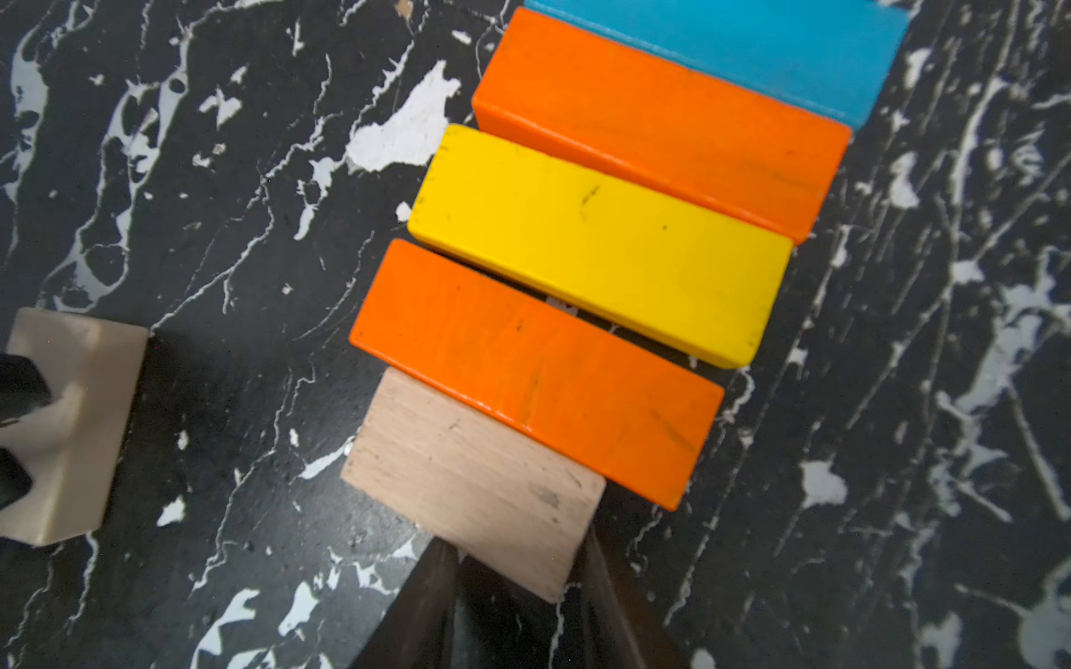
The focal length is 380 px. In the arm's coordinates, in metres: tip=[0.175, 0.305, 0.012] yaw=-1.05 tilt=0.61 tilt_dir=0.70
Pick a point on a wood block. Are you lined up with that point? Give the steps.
Wood block: pixel (459, 472)
Going straight down, the gripper lands at: (522, 552)
Error right in the image ≈ -0.014 m
Error up in the image ≈ 0.020 m
Image right, in the arm's axes = (cos(yaw), sin(yaw)) = (cos(-1.05), sin(-1.05)) = (0.498, -0.867)
Image up, in the arm's axes = (-sin(yaw), cos(yaw)) = (0.867, 0.498)
Move = error right × image right + error up × image up = -0.014 × (0.498, -0.867) + 0.020 × (0.867, 0.498) = (0.010, 0.022) m
Goal = tip + move = (0.175, 0.305) + (0.010, 0.022) = (0.185, 0.327) m
Distance to move = √(0.010² + 0.022²) = 0.024 m
Lined up (within 0.02 m)? 0.024 ≥ 0.02, so no
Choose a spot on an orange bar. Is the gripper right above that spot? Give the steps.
Orange bar: pixel (578, 388)
Going straight down, the gripper lands at: (522, 552)
Error right in the image ≈ 0.014 m
Error up in the image ≈ 0.038 m
Image right, in the arm's axes = (cos(yaw), sin(yaw)) = (cos(-1.05), sin(-1.05)) = (0.498, -0.867)
Image up, in the arm's axes = (-sin(yaw), cos(yaw)) = (0.867, 0.498)
Move = error right × image right + error up × image up = 0.014 × (0.498, -0.867) + 0.038 × (0.867, 0.498) = (0.040, 0.007) m
Goal = tip + move = (0.175, 0.305) + (0.040, 0.007) = (0.215, 0.312) m
Distance to move = √(0.040² + 0.007²) = 0.041 m
Lined up (within 0.02 m)? 0.041 ≥ 0.02, so no
